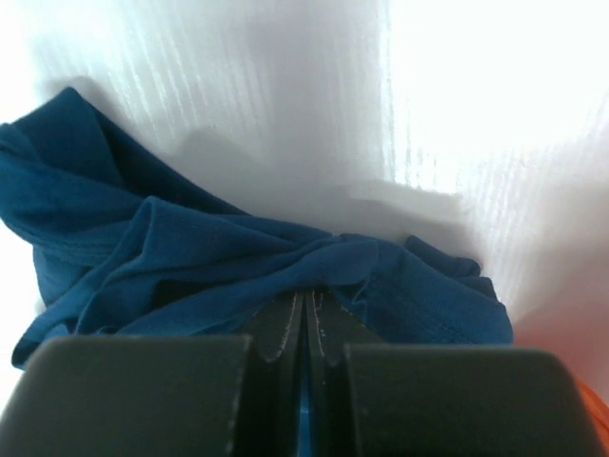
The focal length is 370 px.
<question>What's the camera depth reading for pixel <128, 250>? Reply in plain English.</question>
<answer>Pixel <128, 250> is at a depth of 13.5 cm.</answer>
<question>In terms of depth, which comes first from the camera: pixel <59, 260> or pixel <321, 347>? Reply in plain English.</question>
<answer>Of pixel <321, 347> and pixel <59, 260>, the one nearer the lens is pixel <321, 347>.</answer>
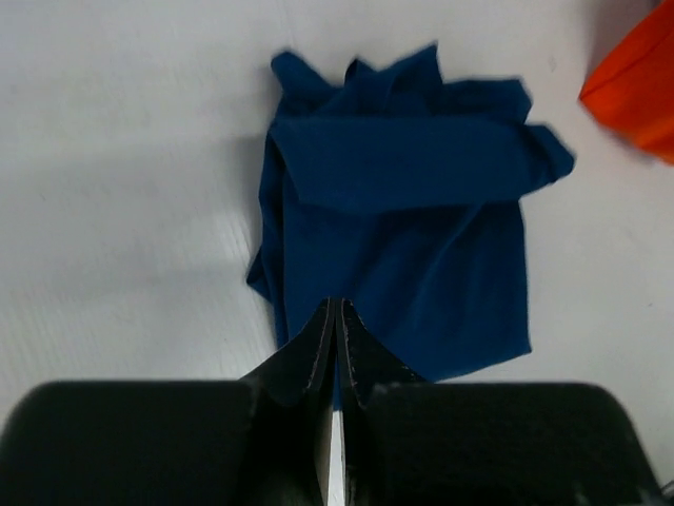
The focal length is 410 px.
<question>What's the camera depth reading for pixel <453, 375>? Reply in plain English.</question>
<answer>Pixel <453, 375> is at a depth of 27.8 cm.</answer>
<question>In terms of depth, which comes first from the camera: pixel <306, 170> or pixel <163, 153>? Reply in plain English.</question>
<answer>Of pixel <163, 153> and pixel <306, 170>, the one nearer the lens is pixel <306, 170>.</answer>
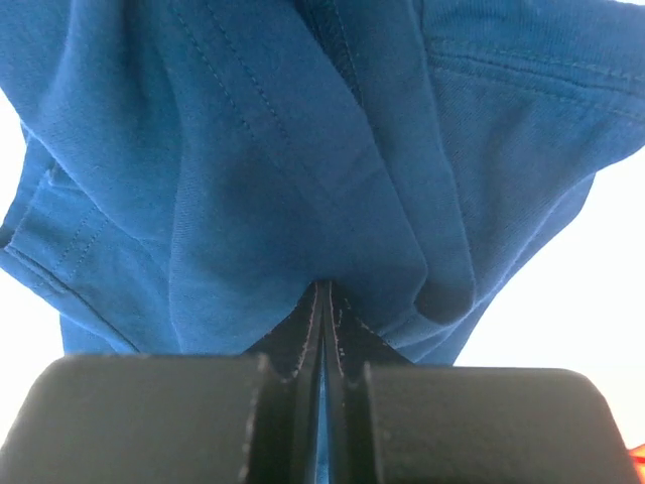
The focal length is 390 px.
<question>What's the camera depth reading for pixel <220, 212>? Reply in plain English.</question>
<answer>Pixel <220, 212> is at a depth of 12.1 cm.</answer>
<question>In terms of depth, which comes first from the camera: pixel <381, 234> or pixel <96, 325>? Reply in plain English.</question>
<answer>Of pixel <96, 325> and pixel <381, 234>, the one nearer the lens is pixel <381, 234>.</answer>
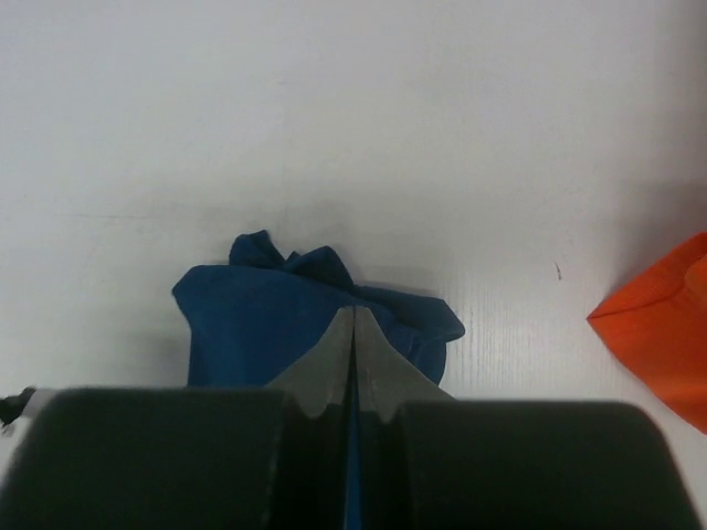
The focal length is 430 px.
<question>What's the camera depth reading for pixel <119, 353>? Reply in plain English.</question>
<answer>Pixel <119, 353> is at a depth of 36.2 cm.</answer>
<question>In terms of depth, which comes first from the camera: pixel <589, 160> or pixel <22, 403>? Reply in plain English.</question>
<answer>Of pixel <22, 403> and pixel <589, 160>, the one nearer the lens is pixel <22, 403>.</answer>
